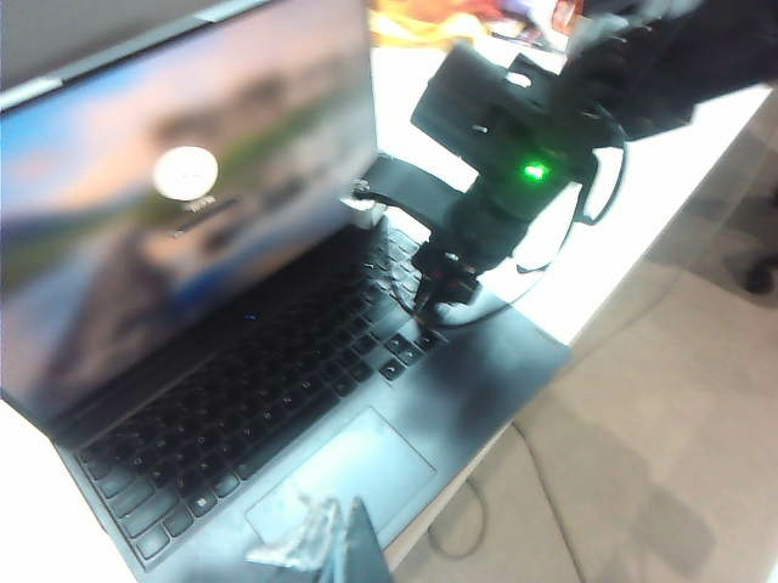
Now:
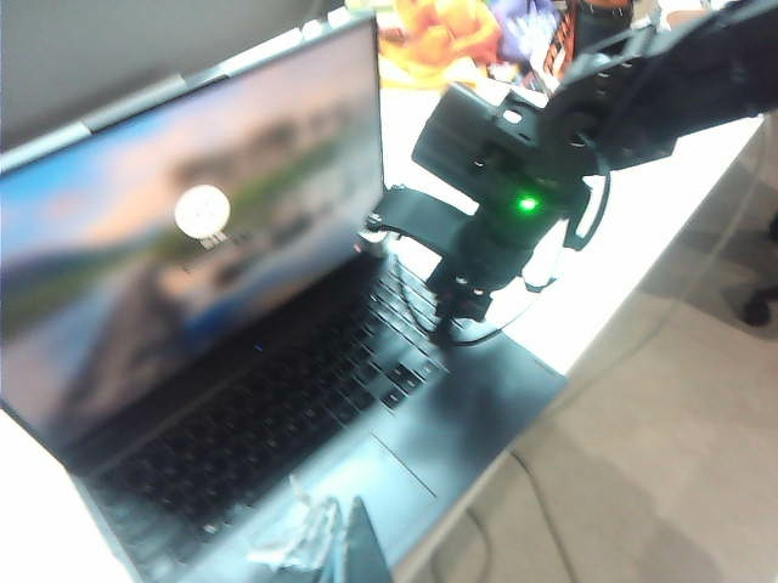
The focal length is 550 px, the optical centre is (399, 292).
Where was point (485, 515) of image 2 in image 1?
[482, 481]
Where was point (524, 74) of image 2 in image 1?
[529, 30]
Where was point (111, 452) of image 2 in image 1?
[99, 424]
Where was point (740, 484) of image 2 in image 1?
[737, 451]
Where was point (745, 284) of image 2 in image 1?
[748, 253]
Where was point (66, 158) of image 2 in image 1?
[35, 112]
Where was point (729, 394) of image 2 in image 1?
[729, 362]
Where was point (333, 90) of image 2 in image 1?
[326, 41]
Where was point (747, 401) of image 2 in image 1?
[746, 369]
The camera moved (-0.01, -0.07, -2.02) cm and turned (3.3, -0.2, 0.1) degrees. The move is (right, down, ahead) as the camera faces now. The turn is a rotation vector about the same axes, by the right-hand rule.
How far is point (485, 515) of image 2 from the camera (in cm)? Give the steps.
In image 1: (482, 481)
Lens distortion: small
With the camera's turn undone = (482, 481) rotated by (-3.3, 0.2, -0.1) degrees = (486, 517)
Shift in y = 517 - 515 = 2 px, too small to triangulate
Depth ≈ 115.6 cm
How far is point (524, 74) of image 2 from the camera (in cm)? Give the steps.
In image 1: (529, 30)
Lens distortion: small
With the camera's turn undone = (529, 30) rotated by (-3.3, 0.2, -0.1) degrees = (527, 67)
Shift in y = 67 - 74 = -7 px, too small to triangulate
Depth ≈ 89.1 cm
